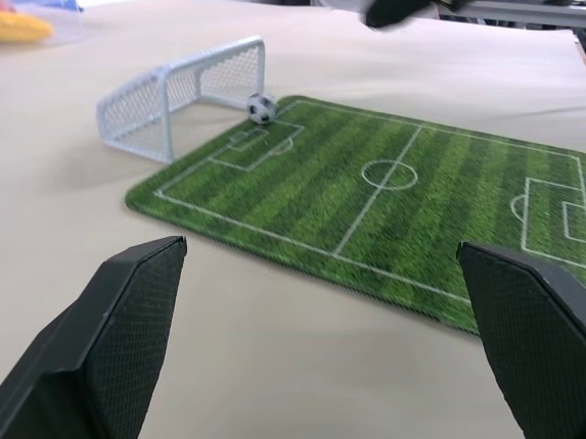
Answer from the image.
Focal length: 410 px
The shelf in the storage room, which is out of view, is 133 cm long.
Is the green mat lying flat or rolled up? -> The green mat is lying flat on the table.
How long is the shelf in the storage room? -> The shelf in the storage room is 133 cm long.
Depth of the surface at 573,347 from the viewer? -> Roughly 63 mm.
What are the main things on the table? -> A green pitch mat, a toy net frame and a small ball
How far is the soccer ball at 263,107 to the surface at 573,347? -> About 275 mm, straight-line.
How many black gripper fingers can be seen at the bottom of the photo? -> Two
Tell me how far into the scene the soccer ball at 263,107 sits, measured from the camera. -> It's about 308 mm away.
